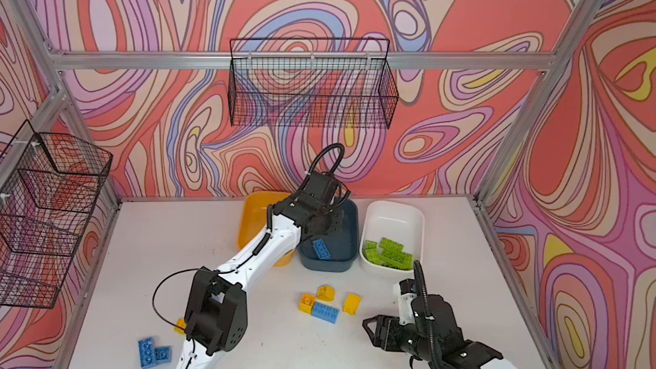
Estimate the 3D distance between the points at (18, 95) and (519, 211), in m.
1.307
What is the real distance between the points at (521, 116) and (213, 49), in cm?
84.0
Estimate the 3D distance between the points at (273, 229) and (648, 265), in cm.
68.9
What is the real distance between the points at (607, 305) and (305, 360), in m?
0.642
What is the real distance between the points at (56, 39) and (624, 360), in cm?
139.5
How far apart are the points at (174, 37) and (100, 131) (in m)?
0.355
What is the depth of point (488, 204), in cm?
127.9
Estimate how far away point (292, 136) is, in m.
1.129
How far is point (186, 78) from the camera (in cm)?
99.1
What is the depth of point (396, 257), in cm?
103.5
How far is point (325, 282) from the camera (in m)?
1.039
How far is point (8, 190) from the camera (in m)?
0.742
